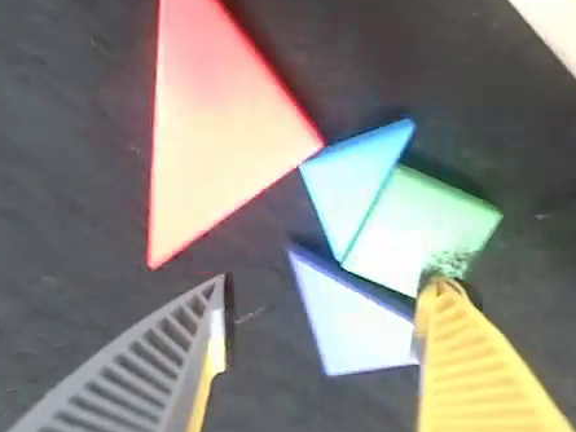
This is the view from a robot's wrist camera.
straight-line distance the spot at (377, 27) to the pale blue triangle at (346, 321) = 8.8 cm.
the spot at (183, 43) vs the pale blue triangle at (346, 321) farther = The pale blue triangle at (346, 321).
nearer the camera, the spot at (377, 27) or the spot at (153, 349) = The spot at (153, 349).
depth at the spot at (368, 311) = 18.3 cm.
